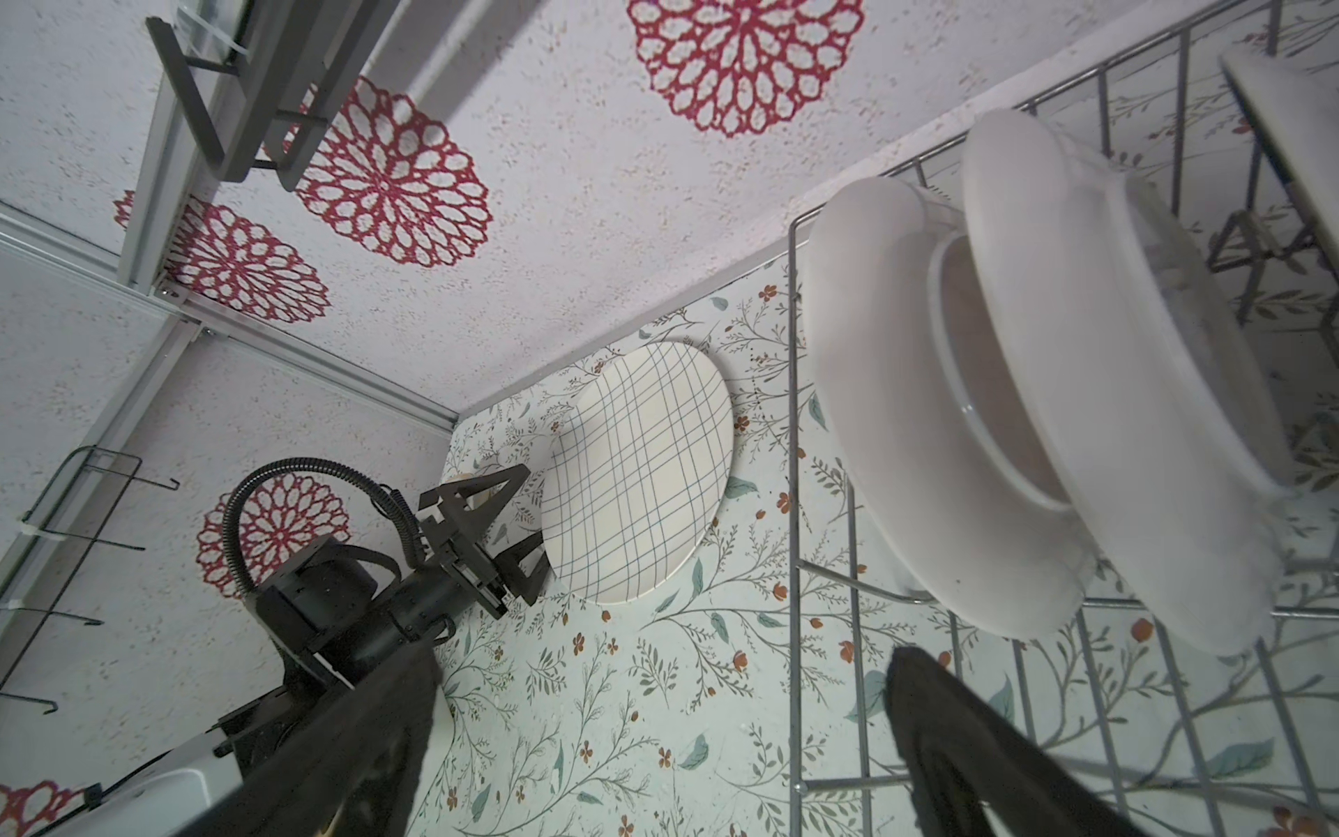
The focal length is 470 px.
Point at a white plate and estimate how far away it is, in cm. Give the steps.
Location: (634, 480)
Opposite edges: (576, 593), (697, 350)
Span in the image = sqrt((697 - 576)^2 + (593 - 350)^2) = 271 px
Actual span ≈ 25.9 cm
Distance = focal length * actual span / span in the image = 470 * 25.9 / 271 = 44.9 cm
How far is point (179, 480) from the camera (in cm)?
59.6
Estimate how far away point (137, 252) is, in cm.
53.8
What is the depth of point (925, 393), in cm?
16.6
